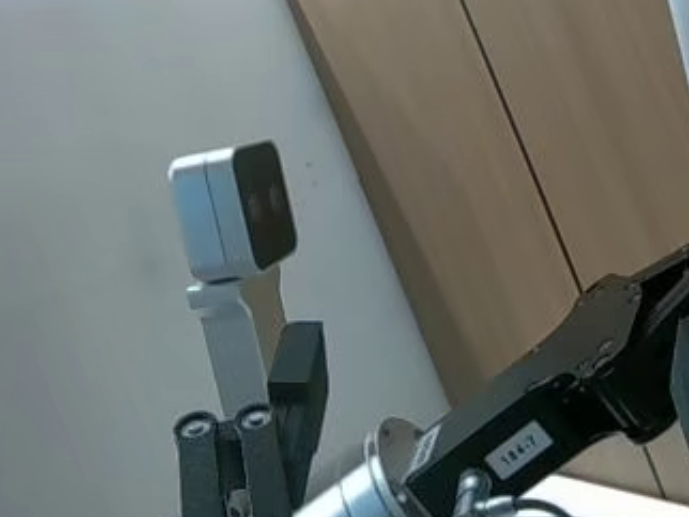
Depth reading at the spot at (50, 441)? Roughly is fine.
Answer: 780 mm.
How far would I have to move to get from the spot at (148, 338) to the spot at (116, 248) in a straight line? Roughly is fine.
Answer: 88 mm.
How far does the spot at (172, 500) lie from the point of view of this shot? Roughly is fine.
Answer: 806 mm.
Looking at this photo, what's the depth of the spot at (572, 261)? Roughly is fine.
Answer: 602 mm.
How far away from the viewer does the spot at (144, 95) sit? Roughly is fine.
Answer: 823 mm.
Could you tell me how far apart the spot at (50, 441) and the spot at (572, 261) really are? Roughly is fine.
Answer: 478 mm.
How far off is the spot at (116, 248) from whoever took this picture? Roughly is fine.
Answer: 808 mm.
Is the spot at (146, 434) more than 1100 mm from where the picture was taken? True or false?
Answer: False.
